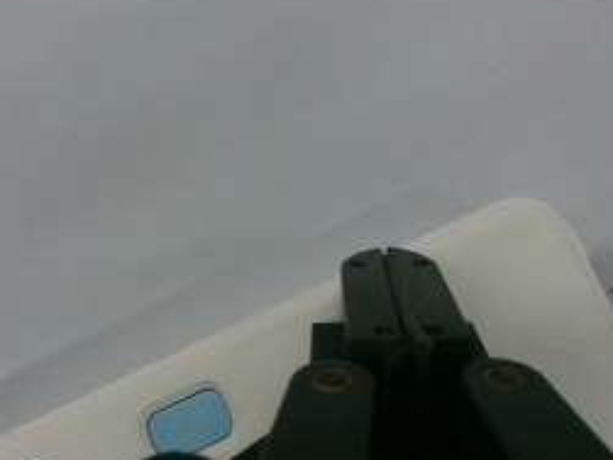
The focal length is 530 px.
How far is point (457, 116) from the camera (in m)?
0.149
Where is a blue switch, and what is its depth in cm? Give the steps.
Location: (189, 424)
Edge pixels: (152, 444), (226, 406)
Size in pixels = sqrt((226 - 152)**2 + (444 - 406)**2) = 83 px
Real size ~ 1.8 cm
Distance from the camera = focal length * real size / size in pixels = 530 * 1.8 / 83 = 11.5 cm
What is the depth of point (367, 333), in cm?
7.8
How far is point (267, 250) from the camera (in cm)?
14.8
